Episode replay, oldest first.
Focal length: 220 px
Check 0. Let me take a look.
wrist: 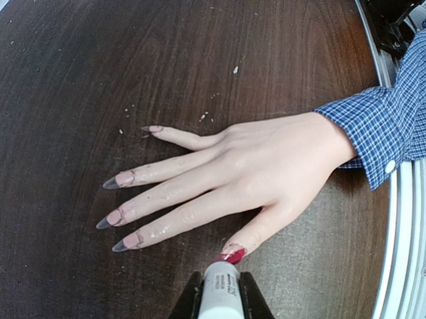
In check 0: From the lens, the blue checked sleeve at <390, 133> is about 0.149 meters away.
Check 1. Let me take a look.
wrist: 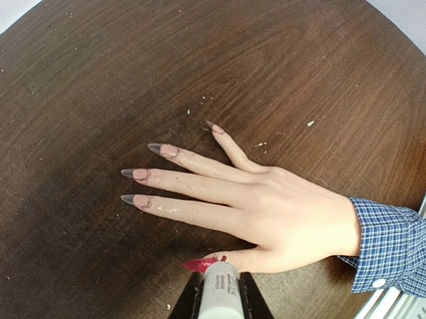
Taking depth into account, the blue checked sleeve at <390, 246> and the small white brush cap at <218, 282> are 0.156 meters apart.
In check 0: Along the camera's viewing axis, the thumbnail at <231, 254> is 0.124 meters out.
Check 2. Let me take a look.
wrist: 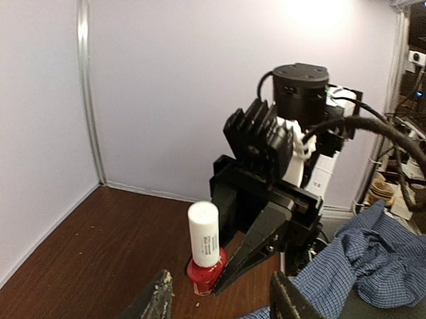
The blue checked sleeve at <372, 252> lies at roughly 0.506 meters from the camera.
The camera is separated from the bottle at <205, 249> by 0.120 meters.
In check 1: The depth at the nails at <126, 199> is 0.146 meters.
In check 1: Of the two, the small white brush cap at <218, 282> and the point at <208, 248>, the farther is the point at <208, 248>.
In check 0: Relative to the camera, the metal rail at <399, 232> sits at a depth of 0.181 meters.
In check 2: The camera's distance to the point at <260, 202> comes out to 0.175 meters.
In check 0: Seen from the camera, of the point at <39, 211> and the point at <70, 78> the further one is the point at <70, 78>.
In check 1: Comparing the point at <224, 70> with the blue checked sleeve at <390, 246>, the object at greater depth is the point at <224, 70>.
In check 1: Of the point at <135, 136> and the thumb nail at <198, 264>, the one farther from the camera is the point at <135, 136>.
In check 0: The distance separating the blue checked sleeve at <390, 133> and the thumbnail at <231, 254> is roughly 0.159 meters.
